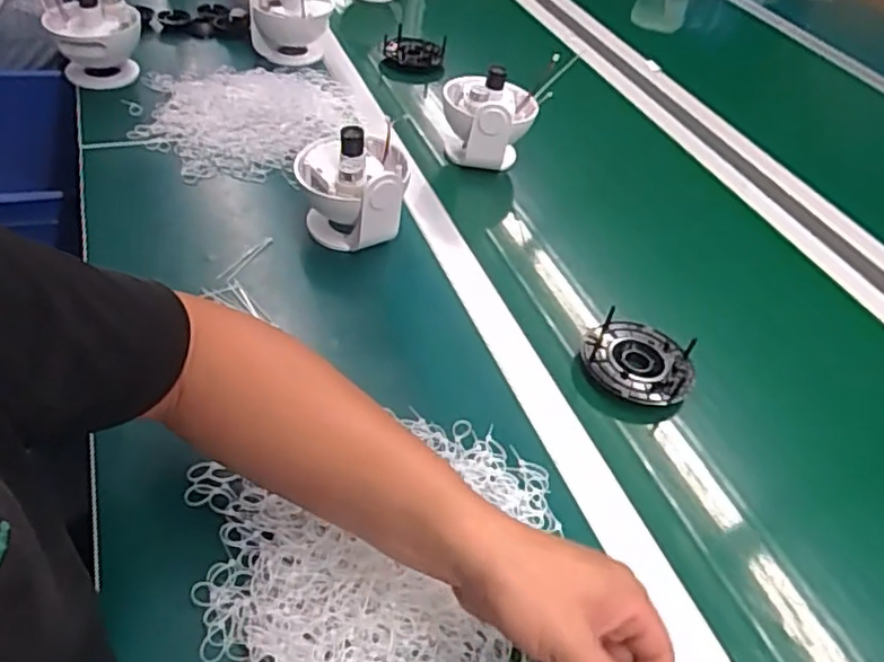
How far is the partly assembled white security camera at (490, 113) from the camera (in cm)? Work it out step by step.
Edge pixels: (493, 66), (493, 172)
Physical size ≈ 13.7 cm
Apparent size = 172 − 66 = 106 px
Focal length ≈ 700 px
Depth = focal length × physical size ÷ apparent size = 700 × 13.7 ÷ 106 = 90.5 cm
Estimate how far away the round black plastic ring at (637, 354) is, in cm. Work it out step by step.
Edge pixels: (582, 343), (692, 386)
Physical size ≈ 11.2 cm
Apparent size = √((692 − 582)² + (386 − 343)²) = 118 px
Depth = focal length × physical size ÷ apparent size = 700 × 11.2 ÷ 118 = 66.4 cm
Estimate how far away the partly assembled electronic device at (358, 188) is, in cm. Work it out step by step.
Edge pixels: (351, 124), (350, 253)
Physical size ≈ 13.5 cm
Apparent size = √((351 − 350)² + (253 − 124)²) = 129 px
Depth = focal length × physical size ÷ apparent size = 700 × 13.5 ÷ 129 = 73.3 cm
